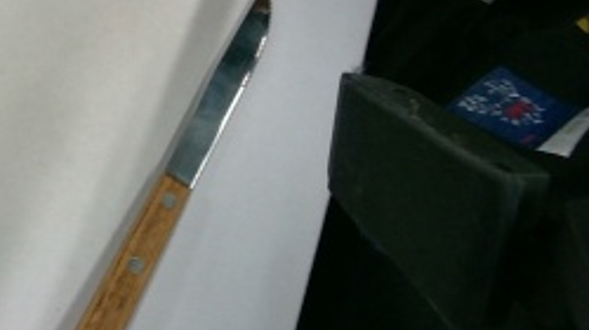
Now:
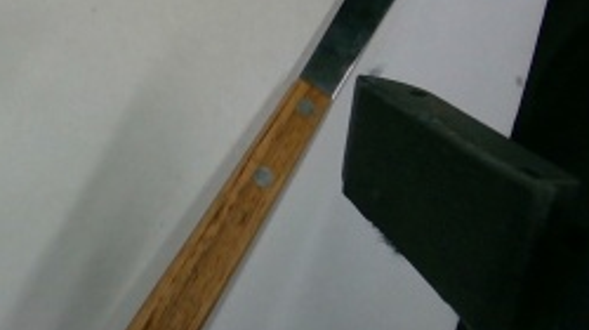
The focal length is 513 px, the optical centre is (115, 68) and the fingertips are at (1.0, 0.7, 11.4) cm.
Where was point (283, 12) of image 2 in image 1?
[152, 110]
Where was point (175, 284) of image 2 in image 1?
out of view
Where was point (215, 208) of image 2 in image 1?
[98, 296]
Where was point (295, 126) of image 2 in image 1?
[161, 217]
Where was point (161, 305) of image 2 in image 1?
out of view
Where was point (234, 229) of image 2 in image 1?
[114, 313]
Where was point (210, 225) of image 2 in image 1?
[94, 312]
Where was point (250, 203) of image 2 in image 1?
[126, 289]
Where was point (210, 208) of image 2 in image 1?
[95, 295]
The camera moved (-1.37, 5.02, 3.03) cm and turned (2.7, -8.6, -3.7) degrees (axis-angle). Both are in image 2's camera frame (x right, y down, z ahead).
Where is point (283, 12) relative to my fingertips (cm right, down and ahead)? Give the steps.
In image 1: (152, 110)
Lens distortion: small
With the camera's turn undone = (152, 110) rotated by (-2.7, 8.6, 3.7) degrees = (228, 141)
Shift in y = 141 - 12 = 129 px
Pixels from centre = 141 - 68 = 73 px
Depth = (focal length × move down - pixels from centre × move ahead) / shift = (513 × 5.02 - 73 × 3.03) / 129 = (2575.26 - 221.19) / 129 = 2354.07 / 129 = 18.2 cm
Right of the camera = (x - centre x) × depth / focal length = (283 - 115) × 18.2 / 513 = 6.0 cm
Down from the camera = (y - centre y) × depth / focal length = (12 - 68) × 18.2 / 513 = -2.0 cm
Offset = (right, down, depth) - fingertips = (6.0, -2.0, 18.2) - (1.0, 0.7, 11.4) = (5.0, -2.7, 6.8) cm
If I closed now, would that point be between the fingertips? no
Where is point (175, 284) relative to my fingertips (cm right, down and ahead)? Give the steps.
In image 1: out of view, so can't triangulate
Depth by eye ≈ 14.0 cm
Right of the camera = (x - centre x) × depth / focal length = (175 - 115) × 14.0 / 513 = 1.6 cm
Down from the camera = (y - centre y) × depth / focal length = (284 - 68) × 14.0 / 513 = 5.9 cm
Offset = (right, down, depth) - fingertips = (1.6, 5.9, 14.0) - (1.0, 0.7, 11.4) = (0.6, 5.2, 2.6) cm
If I closed now, would that point be between the fingertips? no
